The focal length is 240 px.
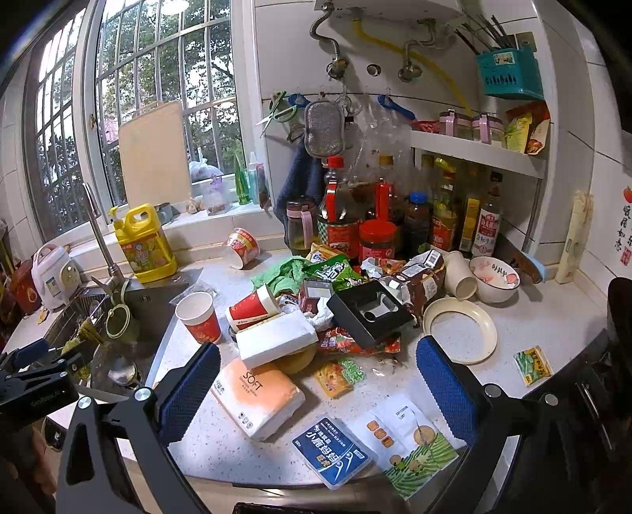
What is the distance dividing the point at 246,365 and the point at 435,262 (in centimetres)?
39.1

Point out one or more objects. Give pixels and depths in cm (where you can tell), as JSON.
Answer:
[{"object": "black tray", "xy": [369, 312], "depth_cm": 35.2}, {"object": "bowl", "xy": [496, 277], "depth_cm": 45.2}, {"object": "cream ring", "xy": [460, 330]}, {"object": "white foam block", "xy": [277, 336], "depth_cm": 29.5}, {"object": "orange tissue pack", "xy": [257, 395], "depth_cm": 26.9}, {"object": "blue packet", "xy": [332, 451], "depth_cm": 21.8}]

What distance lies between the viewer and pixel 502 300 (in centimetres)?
39.1

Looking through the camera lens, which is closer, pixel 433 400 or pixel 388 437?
pixel 388 437

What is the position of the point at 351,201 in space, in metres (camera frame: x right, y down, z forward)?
(0.070, -0.157, 0.503)

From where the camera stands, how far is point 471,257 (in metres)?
0.557

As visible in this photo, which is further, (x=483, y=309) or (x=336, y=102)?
(x=336, y=102)

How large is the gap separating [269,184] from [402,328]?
1.564 ft

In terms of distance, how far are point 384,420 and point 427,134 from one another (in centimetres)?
55.4

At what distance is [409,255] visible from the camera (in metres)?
0.559

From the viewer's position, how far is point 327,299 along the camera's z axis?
38.1 centimetres

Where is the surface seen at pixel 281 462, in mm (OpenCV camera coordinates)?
(-46, 233, 232)

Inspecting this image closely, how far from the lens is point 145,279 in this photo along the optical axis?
1.941 ft

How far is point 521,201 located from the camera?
17.01 inches

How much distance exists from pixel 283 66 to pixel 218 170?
0.487 meters

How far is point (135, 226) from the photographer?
0.504 metres

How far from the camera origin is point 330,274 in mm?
471

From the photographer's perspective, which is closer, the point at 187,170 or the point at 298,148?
the point at 298,148
